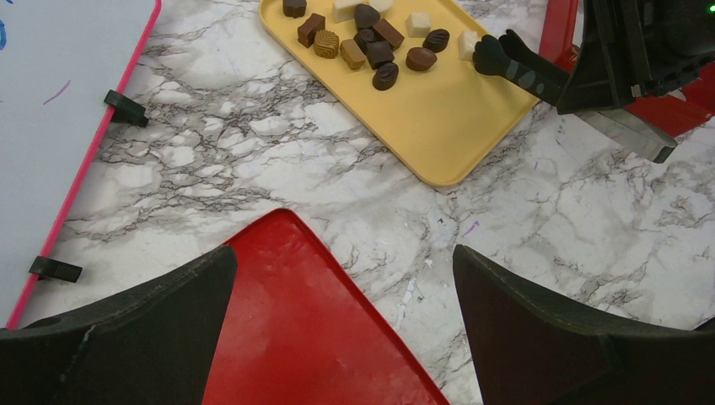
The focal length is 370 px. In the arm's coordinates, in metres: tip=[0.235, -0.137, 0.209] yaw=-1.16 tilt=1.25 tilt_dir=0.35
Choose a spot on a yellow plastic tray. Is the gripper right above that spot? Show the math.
Yellow plastic tray: at (443, 117)
Spot straight below the gripper: (313, 306)
Offset right in the image ≈ 0.139 m
Offset up in the image ≈ 0.212 m
Image right, in the arm's axes = (cos(yaw), sin(yaw)) = (cos(-1.16), sin(-1.16)) = (0.399, -0.917)
Image up, in the arm's axes = (-sin(yaw), cos(yaw)) = (0.917, 0.399)
Move = offset right * image right + offset up * image up = 0.139 * (0.399, -0.917) + 0.212 * (0.917, 0.399) = (0.250, -0.043) m
Goal = tip + move = (0.235, -0.137) + (0.250, -0.043) = (0.485, -0.180) m
Length of the move = sqrt(0.250^2 + (-0.043)^2) = 0.254 m
Lined up (within 0.02 m)? 0.254 >= 0.02, so no
